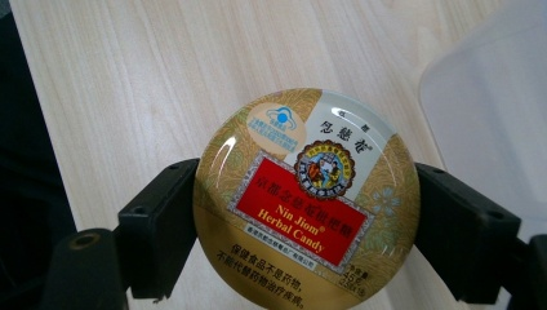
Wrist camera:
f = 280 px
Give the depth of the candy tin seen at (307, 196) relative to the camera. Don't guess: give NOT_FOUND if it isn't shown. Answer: 7.4 cm
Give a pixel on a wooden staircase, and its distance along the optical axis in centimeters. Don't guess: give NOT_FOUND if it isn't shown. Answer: NOT_FOUND
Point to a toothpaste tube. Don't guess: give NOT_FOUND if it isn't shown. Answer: NOT_FOUND
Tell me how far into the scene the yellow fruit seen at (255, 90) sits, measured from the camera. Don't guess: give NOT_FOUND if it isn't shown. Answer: NOT_FOUND
